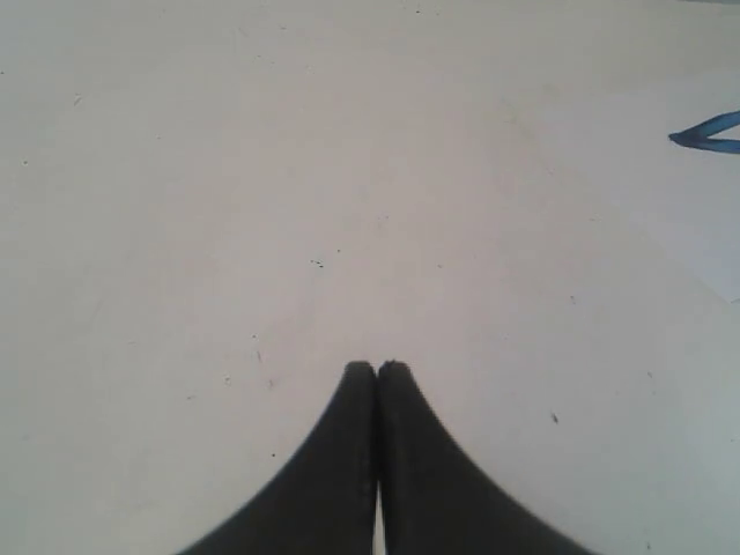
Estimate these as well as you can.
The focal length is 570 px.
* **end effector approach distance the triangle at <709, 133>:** 34.1 cm
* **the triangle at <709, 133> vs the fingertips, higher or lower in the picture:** higher
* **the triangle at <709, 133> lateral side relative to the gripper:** right
